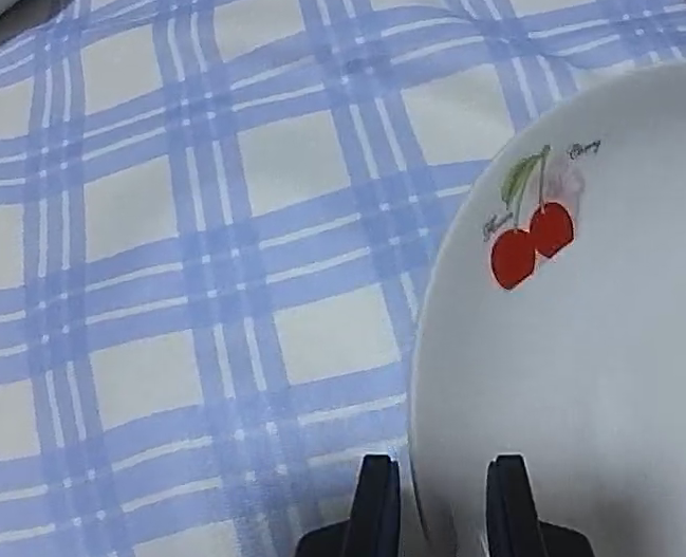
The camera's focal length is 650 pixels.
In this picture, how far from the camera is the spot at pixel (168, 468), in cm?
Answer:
15.1
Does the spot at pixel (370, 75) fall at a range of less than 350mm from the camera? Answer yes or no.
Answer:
yes
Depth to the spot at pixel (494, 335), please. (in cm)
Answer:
14.1
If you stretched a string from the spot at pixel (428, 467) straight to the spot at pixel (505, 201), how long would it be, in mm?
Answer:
63
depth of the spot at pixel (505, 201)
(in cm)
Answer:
14.5
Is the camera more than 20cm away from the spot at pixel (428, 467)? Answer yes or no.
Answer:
no
